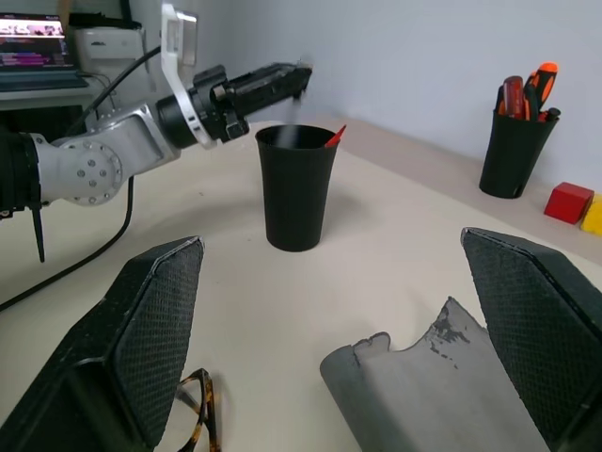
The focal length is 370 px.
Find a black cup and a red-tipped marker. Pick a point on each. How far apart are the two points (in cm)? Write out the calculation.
Black cup: pixel (299, 188), depth ~ 34.7 cm
Red-tipped marker: pixel (335, 140), depth ~ 34.7 cm
Offset across the image ~ 5.6 cm
Depth offset = 34.7 - 34.7 = 0.0 cm
Distance = sqrt(offset across the image**2 + depth offset**2) = sqrt(5.6**2 + 0.0**2) = 5.6 cm
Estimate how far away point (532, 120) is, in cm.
48.5
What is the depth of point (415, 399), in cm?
24.1
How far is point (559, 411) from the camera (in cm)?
6.5
